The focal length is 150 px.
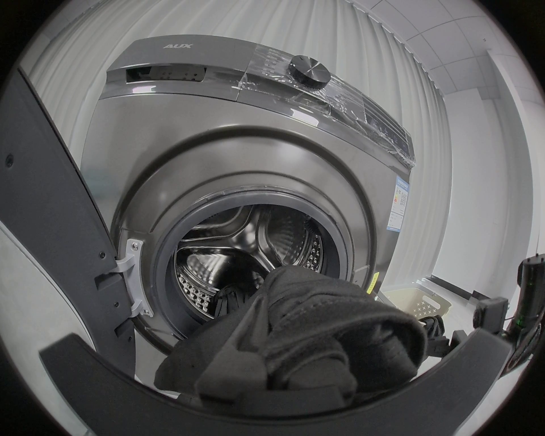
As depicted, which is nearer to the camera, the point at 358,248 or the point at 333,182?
the point at 333,182

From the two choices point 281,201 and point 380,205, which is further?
point 380,205

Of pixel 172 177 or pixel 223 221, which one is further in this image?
pixel 223 221

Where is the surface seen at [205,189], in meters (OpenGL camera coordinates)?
(-0.079, 0.033, -0.164)

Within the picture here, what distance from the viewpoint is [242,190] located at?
17.0cm

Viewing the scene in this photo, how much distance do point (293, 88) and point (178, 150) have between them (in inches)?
6.20

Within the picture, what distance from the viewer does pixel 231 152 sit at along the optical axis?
16.2 centimetres

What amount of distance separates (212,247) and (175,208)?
33.0 cm

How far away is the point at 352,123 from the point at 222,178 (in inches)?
7.91

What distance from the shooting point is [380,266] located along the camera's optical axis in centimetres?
26.6

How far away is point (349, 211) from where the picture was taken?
222 millimetres

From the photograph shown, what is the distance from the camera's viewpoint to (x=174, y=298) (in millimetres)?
203

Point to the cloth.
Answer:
(306, 335)

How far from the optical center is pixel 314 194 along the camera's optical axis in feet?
0.66

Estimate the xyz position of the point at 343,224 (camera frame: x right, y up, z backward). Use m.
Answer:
(0.117, -0.011, -0.226)

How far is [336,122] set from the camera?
176 millimetres

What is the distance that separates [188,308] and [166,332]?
0.06 metres

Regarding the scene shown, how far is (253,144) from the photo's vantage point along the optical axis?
0.544 feet
